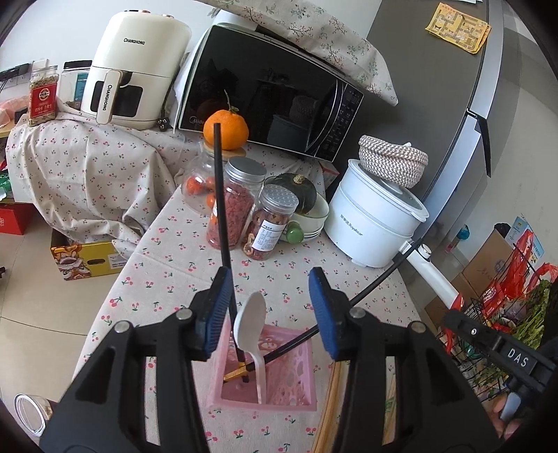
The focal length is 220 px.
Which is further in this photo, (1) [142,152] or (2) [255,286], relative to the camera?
(1) [142,152]

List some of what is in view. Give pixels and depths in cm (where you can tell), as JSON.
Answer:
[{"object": "air fryer", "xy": [136, 66], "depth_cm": 30.7}, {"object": "white plastic spoon", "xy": [249, 322], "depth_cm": 14.0}, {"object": "green squash", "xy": [296, 190]}, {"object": "orange", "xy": [226, 130]}, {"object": "microwave", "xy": [272, 94], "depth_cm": 43.2}, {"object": "white electric pot", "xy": [373, 223], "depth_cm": 39.8}]

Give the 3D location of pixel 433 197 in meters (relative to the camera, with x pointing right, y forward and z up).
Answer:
(0.481, 0.492, 0.065)

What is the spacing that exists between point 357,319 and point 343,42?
0.572 metres

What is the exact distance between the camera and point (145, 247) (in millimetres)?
289

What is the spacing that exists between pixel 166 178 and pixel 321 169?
48.7cm

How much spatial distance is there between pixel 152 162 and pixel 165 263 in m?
0.256

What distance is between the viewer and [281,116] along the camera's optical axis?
1.569ft

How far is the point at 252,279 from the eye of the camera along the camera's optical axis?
32.7cm

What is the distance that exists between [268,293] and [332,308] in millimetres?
251

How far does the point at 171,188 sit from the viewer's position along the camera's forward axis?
0.486 m

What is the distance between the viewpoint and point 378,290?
0.413 meters

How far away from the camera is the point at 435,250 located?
79.7cm

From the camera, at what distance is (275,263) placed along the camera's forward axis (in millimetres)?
376

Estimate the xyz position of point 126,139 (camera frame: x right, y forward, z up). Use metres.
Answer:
(-0.319, 0.376, 0.176)

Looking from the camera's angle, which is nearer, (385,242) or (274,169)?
(385,242)

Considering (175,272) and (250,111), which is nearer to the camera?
(175,272)

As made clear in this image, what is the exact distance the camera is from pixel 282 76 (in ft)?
1.336
